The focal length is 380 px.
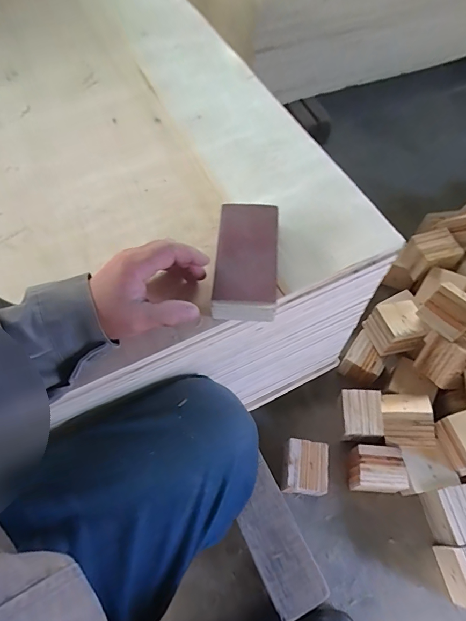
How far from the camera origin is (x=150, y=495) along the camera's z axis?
1.268 ft

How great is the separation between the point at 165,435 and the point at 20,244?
324 mm

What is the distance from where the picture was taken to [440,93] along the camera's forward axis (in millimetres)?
1667

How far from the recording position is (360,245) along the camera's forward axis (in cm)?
47.6

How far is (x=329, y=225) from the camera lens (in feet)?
1.65

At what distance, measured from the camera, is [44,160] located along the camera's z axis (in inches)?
24.54

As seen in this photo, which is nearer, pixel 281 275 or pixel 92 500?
pixel 92 500

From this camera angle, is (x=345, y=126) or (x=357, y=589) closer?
(x=357, y=589)

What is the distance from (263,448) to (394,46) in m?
1.67

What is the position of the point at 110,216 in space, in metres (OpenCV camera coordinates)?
(-0.173, -0.133, 0.535)

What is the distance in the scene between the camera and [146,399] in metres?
0.45

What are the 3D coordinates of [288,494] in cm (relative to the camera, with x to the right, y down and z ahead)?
(11.8, 39.1, 80.3)

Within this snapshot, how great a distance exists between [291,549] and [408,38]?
73.51 inches

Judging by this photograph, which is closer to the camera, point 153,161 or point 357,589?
point 153,161

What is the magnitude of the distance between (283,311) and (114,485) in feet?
0.89

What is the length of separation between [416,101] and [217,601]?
1.95m

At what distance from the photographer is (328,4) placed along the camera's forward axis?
4.194 feet

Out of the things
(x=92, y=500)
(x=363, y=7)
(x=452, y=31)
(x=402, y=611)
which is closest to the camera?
(x=92, y=500)

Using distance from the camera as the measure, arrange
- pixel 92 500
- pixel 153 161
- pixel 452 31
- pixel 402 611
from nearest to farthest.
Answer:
pixel 92 500, pixel 153 161, pixel 402 611, pixel 452 31

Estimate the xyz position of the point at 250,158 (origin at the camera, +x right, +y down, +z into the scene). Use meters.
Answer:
(0.028, -0.239, 0.593)

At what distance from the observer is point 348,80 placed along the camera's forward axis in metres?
1.62

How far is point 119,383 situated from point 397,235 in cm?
38.7

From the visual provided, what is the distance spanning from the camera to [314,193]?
0.54 meters
